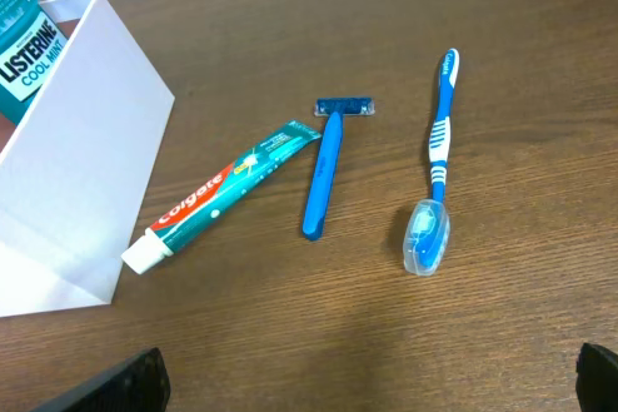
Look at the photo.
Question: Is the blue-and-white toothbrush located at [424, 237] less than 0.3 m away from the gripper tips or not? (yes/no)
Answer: yes

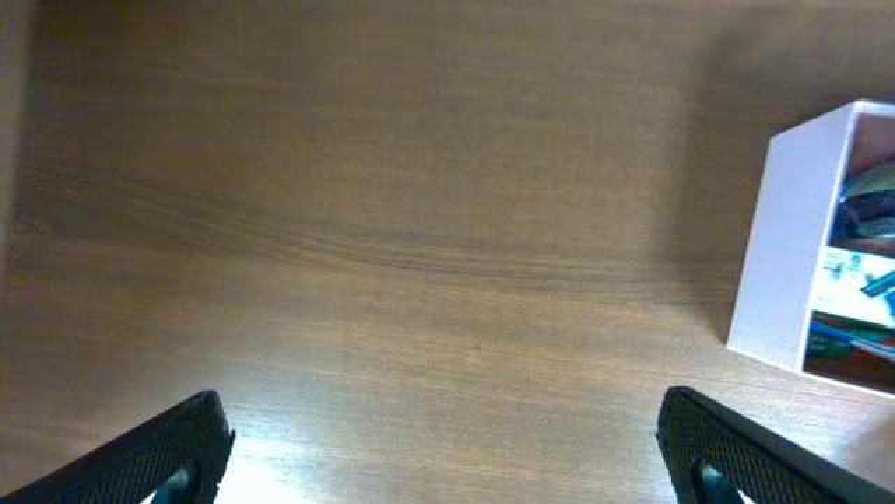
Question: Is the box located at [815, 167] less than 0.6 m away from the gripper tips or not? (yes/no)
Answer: yes

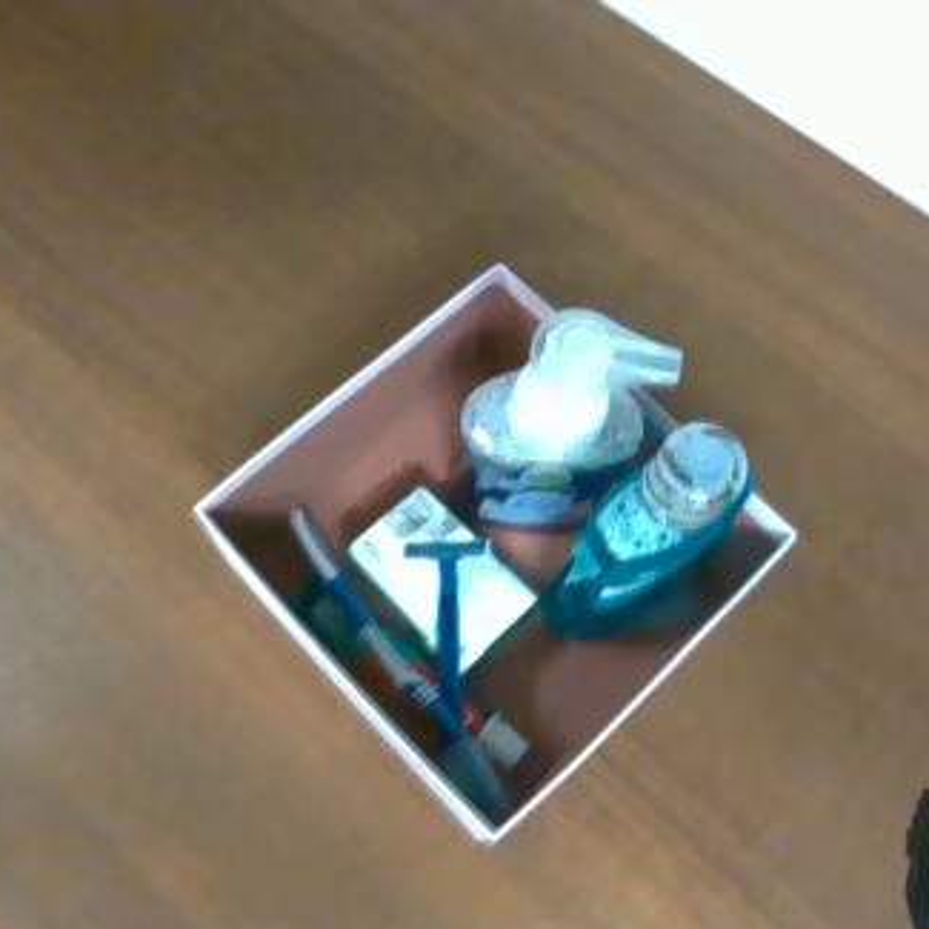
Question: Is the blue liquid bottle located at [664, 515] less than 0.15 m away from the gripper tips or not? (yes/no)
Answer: no

